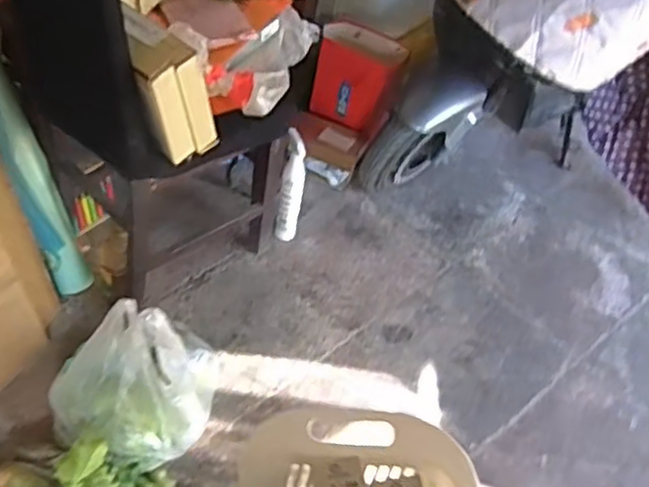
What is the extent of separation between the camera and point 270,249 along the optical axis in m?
1.920

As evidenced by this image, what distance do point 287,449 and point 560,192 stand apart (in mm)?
1926

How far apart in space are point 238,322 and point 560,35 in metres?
0.981

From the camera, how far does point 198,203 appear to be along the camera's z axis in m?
1.969

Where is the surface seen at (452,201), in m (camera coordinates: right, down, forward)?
(0.370, -0.117, 2.181)

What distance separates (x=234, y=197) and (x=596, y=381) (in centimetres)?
108.5

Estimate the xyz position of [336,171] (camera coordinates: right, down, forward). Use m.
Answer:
(0.021, -0.213, 2.125)

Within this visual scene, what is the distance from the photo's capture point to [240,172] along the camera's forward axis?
209.5 centimetres

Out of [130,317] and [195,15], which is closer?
[130,317]

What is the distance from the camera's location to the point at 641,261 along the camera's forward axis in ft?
6.876

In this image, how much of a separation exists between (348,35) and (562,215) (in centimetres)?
84.0

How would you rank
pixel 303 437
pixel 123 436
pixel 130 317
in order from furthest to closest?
pixel 123 436 → pixel 130 317 → pixel 303 437

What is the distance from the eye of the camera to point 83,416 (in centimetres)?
132.9

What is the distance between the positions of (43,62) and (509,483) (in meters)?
1.437

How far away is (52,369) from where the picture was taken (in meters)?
1.562

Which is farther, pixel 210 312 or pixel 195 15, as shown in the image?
pixel 210 312

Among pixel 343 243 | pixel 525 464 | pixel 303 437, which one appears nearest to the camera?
pixel 303 437

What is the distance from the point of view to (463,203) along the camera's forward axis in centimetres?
217.7

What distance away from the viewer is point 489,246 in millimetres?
2051

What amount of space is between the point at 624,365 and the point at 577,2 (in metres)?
0.886

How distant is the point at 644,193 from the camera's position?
2.141m

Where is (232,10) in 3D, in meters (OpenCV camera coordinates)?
(-0.208, -0.493, 1.474)

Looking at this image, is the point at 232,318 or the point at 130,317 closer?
the point at 130,317
